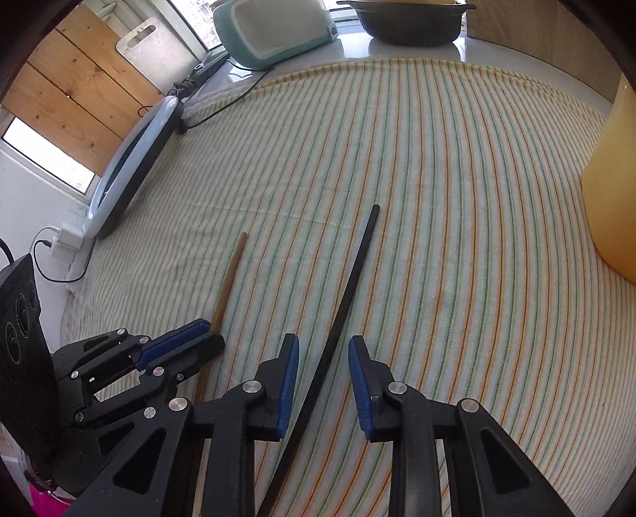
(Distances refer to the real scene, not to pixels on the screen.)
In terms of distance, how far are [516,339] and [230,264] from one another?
19.0 cm

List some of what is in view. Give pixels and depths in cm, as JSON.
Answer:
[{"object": "black chopstick", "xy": [353, 278], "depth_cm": 13.7}]

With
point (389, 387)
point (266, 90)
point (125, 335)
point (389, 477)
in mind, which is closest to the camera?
point (389, 387)

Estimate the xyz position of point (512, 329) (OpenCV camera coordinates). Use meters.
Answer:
(0.107, 0.029, 0.102)

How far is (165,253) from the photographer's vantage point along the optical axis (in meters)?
0.194

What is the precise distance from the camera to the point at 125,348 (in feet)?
0.382

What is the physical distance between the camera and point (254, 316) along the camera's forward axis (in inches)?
5.89

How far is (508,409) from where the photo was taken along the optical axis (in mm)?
90

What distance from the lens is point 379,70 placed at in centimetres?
18.7

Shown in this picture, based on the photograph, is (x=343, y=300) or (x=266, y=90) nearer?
(x=343, y=300)

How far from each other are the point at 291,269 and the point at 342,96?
17.6cm

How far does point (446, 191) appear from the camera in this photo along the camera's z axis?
135mm

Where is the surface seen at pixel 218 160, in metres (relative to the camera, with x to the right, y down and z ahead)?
(-0.101, -0.115, 0.207)

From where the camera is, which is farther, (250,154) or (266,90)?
(266,90)

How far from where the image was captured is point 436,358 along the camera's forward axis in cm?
11.3

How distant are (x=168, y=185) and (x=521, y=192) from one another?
0.333m

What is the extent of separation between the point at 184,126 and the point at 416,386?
0.384 m

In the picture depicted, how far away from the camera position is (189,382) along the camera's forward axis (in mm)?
151
